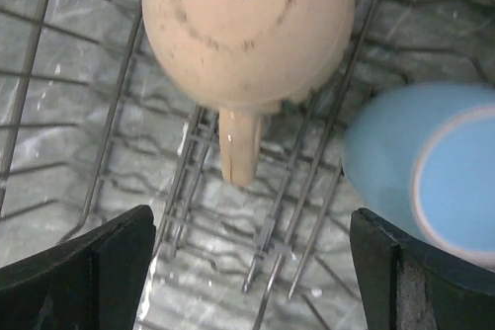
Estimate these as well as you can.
Held up as a printed transparency and seen from its printed side, which side of the mug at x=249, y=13 would the light blue cup be on, left or right?
Options: left | right
right
Trimming the picture from its left side, which would disappear sooner: the light blue cup or the mug?
Options: the light blue cup | the mug
the mug
In standard image coordinates, where y grows downward, which of the mug or the light blue cup has the smaller y value?
Options: the mug | the light blue cup
the mug
